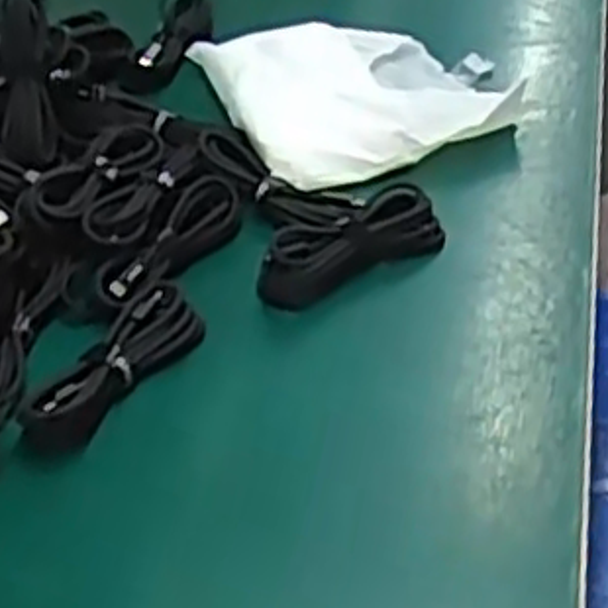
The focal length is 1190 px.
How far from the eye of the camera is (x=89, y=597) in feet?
1.574

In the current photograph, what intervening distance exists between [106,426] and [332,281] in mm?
143

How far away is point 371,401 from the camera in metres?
0.571

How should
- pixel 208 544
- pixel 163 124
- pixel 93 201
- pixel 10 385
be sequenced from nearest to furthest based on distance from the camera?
1. pixel 208 544
2. pixel 10 385
3. pixel 93 201
4. pixel 163 124

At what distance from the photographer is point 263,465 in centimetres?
54.6

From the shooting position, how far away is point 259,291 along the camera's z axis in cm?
62.6

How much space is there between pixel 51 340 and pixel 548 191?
0.307 m

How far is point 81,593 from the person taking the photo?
0.484m

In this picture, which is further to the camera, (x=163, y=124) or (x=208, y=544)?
(x=163, y=124)

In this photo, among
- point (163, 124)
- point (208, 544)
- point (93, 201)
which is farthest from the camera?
point (163, 124)

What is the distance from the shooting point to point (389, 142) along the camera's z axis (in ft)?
2.343

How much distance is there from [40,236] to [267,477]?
18.2 centimetres

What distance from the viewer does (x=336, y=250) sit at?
2.043 feet

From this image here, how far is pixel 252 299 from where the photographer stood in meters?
0.631

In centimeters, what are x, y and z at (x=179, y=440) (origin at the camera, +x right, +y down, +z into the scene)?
(-5.7, 6.3, 55.6)

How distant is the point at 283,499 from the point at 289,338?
103 mm

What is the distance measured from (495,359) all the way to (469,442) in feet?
0.207

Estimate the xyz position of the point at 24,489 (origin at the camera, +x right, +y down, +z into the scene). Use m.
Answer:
(-0.122, 0.081, 0.530)

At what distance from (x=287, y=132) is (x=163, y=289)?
6.23 inches

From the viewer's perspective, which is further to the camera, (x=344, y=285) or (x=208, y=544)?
(x=344, y=285)

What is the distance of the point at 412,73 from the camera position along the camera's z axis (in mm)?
827

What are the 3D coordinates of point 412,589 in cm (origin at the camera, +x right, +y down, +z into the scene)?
(4.4, 11.5, 48.2)

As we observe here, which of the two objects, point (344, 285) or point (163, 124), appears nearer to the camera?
point (344, 285)
